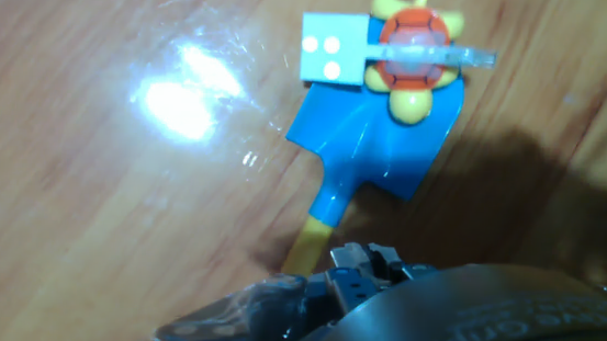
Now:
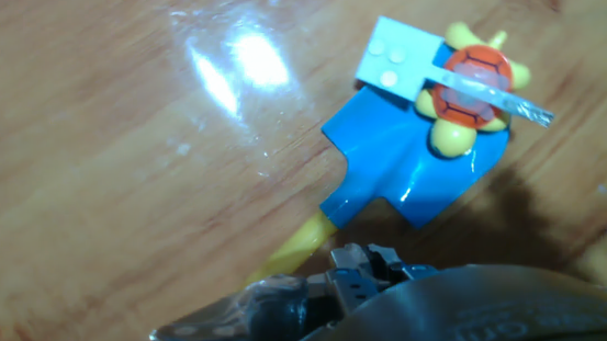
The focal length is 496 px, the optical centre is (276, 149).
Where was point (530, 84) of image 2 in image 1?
[467, 28]
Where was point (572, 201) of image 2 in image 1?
[545, 121]
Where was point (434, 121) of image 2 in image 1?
[388, 93]
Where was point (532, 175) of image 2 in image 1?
[500, 109]
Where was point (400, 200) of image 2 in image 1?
[383, 177]
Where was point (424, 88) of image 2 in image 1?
[368, 65]
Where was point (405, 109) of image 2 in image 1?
[358, 90]
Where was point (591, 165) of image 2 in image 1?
[551, 81]
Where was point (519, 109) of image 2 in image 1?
[462, 59]
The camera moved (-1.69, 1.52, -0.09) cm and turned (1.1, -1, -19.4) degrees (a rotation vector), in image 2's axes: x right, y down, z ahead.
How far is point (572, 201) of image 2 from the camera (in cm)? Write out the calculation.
In image 1: (545, 121)
Lens distortion: small
With the camera's turn undone = (545, 121) rotated by (-1.1, 1, 19.4) degrees = (549, 223)
Disparity in x = 549 - 572 = -23 px
Pixels from centre = 549 - 276 = 273 px
Depth = (focal length * move right - pixels from centre * move ahead) / disparity = (496 * (-1.69) - 273 * (-0.09)) / (-23) = (-838.24 - (-24.57)) / (-23) = -813.67 / (-23) = 35.4 cm
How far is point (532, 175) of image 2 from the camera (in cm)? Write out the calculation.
In image 1: (500, 109)
Lens distortion: small
With the camera's turn undone = (500, 109) rotated by (-1.1, 1, 19.4) degrees = (509, 197)
Disparity in x = 509 - 532 = -23 px
Pixels from centre = 509 - 276 = 233 px
Depth = (focal length * move right - pixels from centre * move ahead) / disparity = (496 * (-1.69) - 233 * (-0.09)) / (-23) = (-838.24 - (-20.97)) / (-23) = -817.27 / (-23) = 35.5 cm
